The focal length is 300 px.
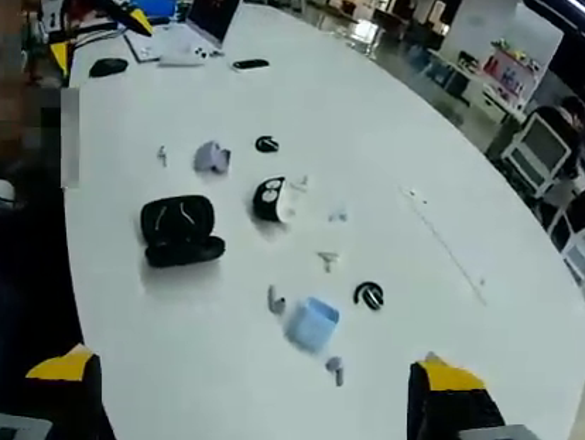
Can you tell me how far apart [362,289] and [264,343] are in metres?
0.154

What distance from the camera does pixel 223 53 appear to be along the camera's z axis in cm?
77.8

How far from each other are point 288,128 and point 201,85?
9.33 inches

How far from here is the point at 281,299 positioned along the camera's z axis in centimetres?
33.2

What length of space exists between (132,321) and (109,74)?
0.616 m

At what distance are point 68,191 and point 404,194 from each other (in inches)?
23.18

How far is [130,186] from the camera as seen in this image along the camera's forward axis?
382mm

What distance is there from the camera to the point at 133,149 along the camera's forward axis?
43.1 centimetres

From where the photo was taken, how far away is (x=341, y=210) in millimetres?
477

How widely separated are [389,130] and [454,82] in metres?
4.190

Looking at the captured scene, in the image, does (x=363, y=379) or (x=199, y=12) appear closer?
(x=363, y=379)

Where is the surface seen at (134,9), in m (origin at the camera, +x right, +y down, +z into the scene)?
(-0.206, -0.294, 0.292)

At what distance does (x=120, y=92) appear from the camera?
52.5cm

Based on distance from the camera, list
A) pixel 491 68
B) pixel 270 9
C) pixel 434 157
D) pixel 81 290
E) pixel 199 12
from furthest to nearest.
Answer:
pixel 491 68, pixel 270 9, pixel 199 12, pixel 434 157, pixel 81 290

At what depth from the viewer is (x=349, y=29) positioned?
479.6 cm

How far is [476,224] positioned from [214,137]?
591mm

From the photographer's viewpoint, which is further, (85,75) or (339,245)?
(85,75)

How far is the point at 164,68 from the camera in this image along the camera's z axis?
637 mm

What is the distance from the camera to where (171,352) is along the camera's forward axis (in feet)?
0.874

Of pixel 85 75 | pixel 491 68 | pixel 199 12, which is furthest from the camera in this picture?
pixel 491 68

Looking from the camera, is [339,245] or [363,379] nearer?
[363,379]

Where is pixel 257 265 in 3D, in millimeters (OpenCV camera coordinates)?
(-43, 57, 367)

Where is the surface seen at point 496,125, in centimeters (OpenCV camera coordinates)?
(203.0, -91.5, 232.4)
